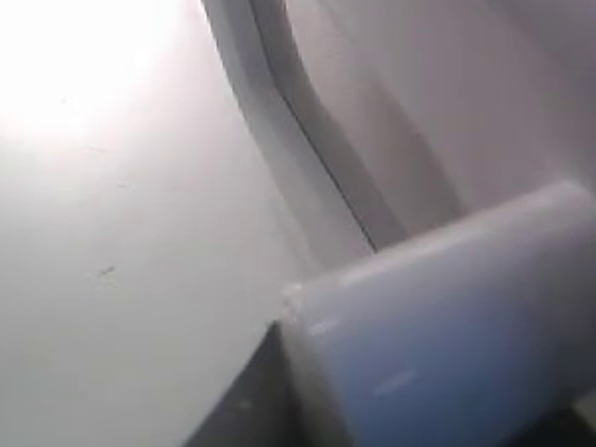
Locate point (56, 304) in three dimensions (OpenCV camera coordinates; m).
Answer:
(-0.097, 0.032, 0.409)

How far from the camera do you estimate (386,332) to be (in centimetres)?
8.2

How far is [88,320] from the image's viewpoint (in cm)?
40.1

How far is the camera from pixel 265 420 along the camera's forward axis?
0.089 metres

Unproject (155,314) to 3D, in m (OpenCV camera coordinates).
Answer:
(-0.055, 0.035, 0.396)

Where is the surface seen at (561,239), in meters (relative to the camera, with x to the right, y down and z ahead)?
(0.023, 0.001, 0.086)

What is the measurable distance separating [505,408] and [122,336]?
32.3cm

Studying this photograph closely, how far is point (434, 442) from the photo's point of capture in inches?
3.19

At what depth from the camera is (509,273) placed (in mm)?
84

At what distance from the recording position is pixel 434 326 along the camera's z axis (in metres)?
0.082

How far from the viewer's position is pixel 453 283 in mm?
83

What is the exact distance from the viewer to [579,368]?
8.4 cm

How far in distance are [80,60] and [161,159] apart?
0.104m

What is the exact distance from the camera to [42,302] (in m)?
0.411

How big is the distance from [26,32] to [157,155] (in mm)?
149
